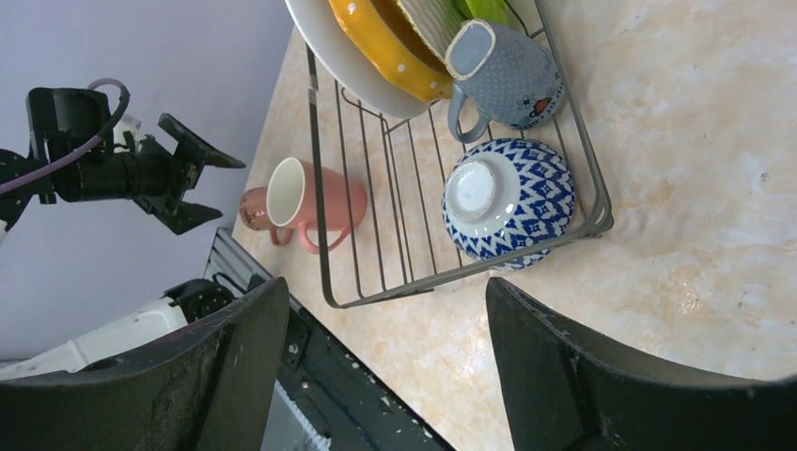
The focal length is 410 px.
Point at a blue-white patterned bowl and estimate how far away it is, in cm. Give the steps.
Pixel: (507, 194)
Opposite edges: (443, 215), (570, 173)
Size in the image = sqrt((570 - 443)^2 + (215 - 173)^2) = 134 px
Actual size ≈ 10.5 cm
Distance = focal length * actual size / size in the image = 410 * 10.5 / 134 = 32.1 cm
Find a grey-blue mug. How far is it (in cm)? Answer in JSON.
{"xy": [502, 66], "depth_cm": 29.1}
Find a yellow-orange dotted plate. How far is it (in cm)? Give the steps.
Pixel: (377, 28)
Opposite edges: (371, 62), (413, 30)
Size in the image = sqrt((413 - 371)^2 + (62 - 30)^2) = 53 px
Actual size ≈ 4.2 cm
Distance = focal length * actual size / size in the image = 410 * 4.2 / 53 = 32.5 cm
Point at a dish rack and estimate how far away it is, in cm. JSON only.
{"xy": [408, 287], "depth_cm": 34.2}
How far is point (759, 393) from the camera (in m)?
0.04
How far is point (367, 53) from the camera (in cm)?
32.1
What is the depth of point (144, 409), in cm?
6.1
